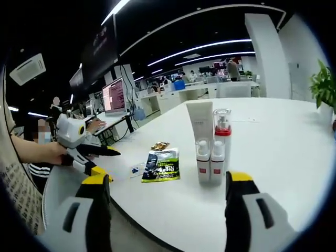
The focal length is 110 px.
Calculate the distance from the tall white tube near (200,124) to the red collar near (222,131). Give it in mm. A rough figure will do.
Around 52mm

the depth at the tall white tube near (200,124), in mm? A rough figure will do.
Around 238mm

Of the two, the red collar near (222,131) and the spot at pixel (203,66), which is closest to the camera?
The red collar near (222,131)

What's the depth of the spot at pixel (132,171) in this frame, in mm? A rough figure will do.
Around 347mm

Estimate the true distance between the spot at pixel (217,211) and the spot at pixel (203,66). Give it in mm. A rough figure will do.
Around 5795mm

